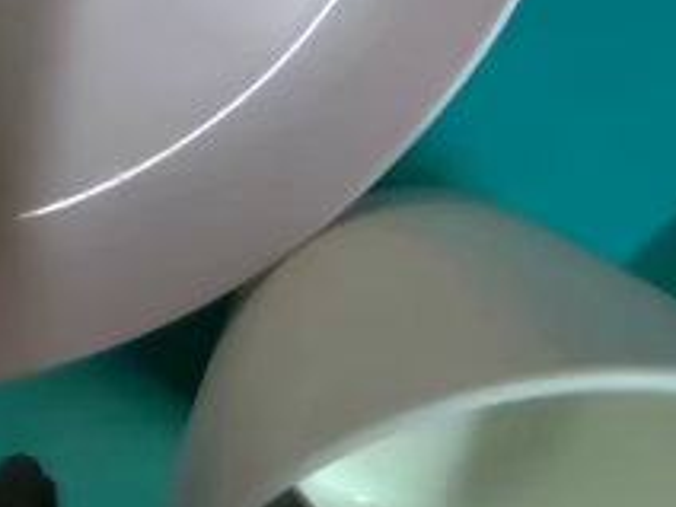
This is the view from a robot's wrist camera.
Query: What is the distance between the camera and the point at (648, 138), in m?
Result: 0.187
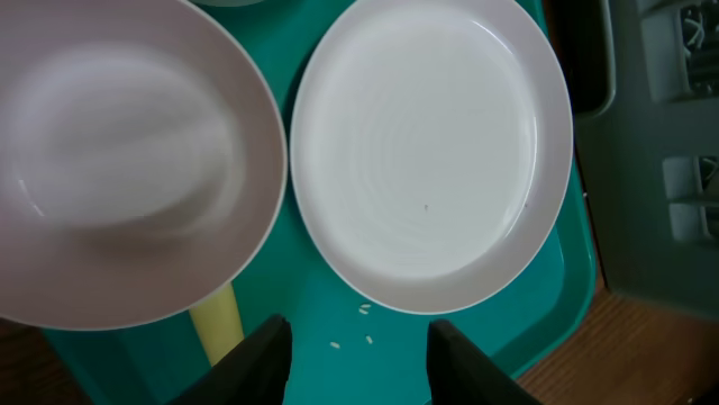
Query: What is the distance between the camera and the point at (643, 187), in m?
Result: 0.246
